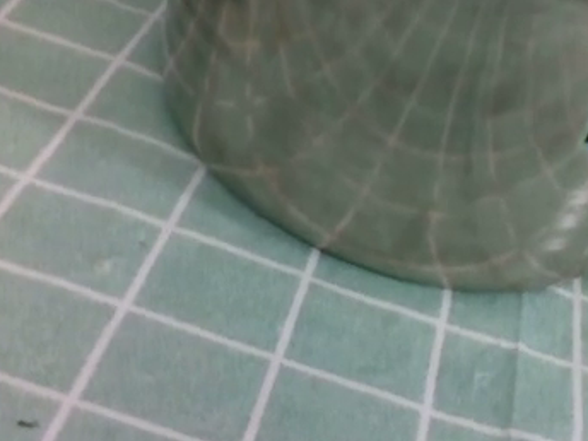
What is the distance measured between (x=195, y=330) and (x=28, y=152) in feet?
0.28

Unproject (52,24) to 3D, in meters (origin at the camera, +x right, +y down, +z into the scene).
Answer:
(-0.088, -0.072, 0.397)

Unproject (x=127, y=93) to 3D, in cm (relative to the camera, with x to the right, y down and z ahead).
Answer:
(-5.9, -4.5, 37.7)

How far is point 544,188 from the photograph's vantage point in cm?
32.1

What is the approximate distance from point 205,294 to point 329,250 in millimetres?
47

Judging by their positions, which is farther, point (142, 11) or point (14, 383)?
point (142, 11)

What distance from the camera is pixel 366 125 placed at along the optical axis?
0.31 m

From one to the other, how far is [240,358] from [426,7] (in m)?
0.11

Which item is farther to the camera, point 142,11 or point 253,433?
point 142,11

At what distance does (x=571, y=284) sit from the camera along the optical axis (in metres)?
0.36

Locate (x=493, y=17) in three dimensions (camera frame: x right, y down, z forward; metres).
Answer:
(0.053, -0.054, 0.277)

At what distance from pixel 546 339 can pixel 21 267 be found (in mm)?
166

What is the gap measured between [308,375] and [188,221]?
6.8 centimetres

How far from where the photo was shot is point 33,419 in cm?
26.6

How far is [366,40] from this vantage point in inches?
11.62

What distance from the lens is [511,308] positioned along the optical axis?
13.58 inches

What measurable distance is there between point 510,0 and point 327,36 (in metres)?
0.06

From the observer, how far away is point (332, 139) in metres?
0.32

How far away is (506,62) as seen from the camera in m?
0.29

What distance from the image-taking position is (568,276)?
0.36m

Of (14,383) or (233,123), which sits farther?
(233,123)
